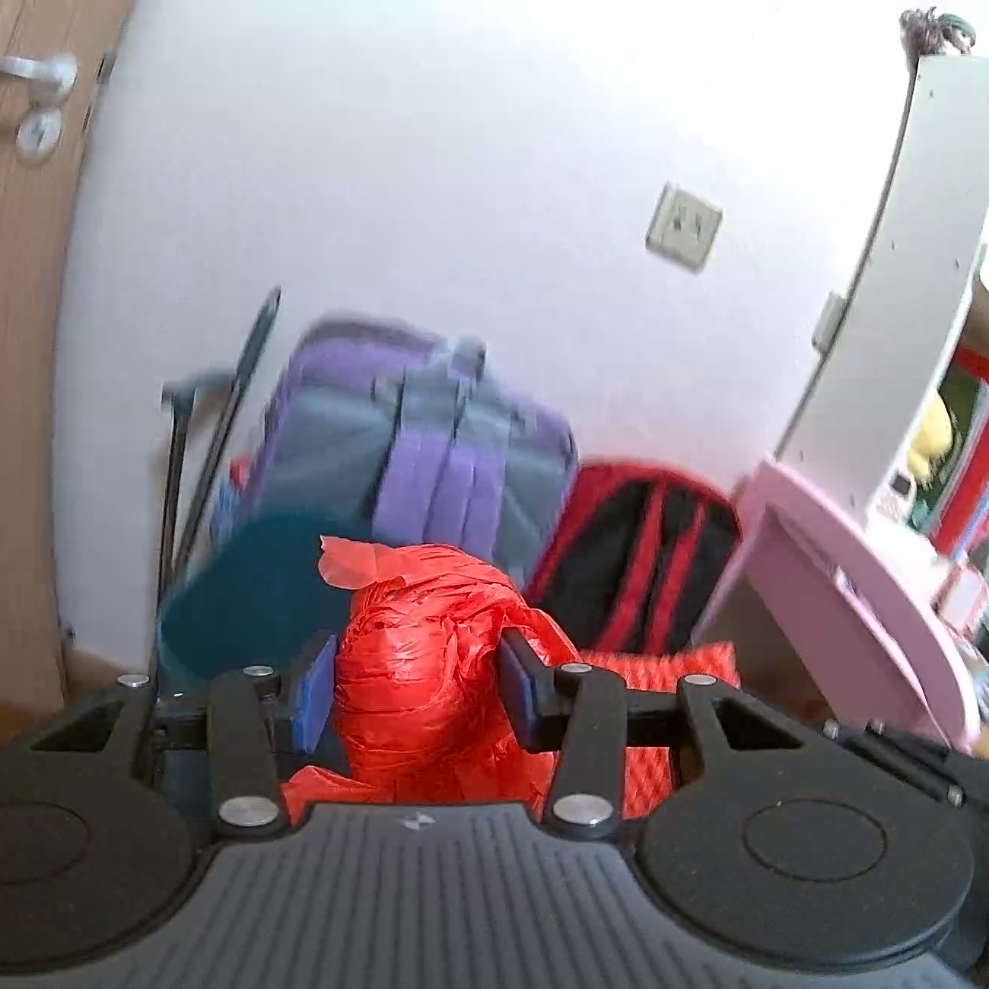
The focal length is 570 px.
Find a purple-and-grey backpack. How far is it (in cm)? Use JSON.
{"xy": [391, 427], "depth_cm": 49.8}
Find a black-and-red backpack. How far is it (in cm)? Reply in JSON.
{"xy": [644, 540], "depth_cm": 67.4}
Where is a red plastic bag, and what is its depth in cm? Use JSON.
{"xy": [421, 723], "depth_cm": 11.8}
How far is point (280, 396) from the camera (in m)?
0.503
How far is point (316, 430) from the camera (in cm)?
50.1
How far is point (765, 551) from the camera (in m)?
0.674
